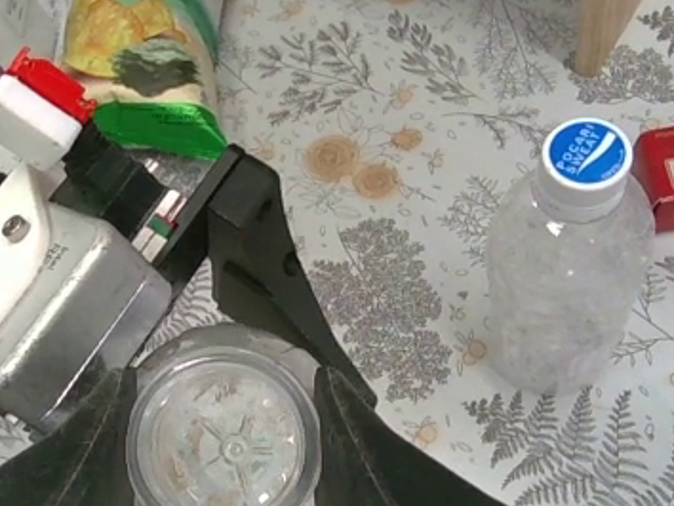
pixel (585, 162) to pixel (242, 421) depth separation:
0.14 m
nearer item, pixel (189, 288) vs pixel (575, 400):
Pixel (575, 400)
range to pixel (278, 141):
0.57 m
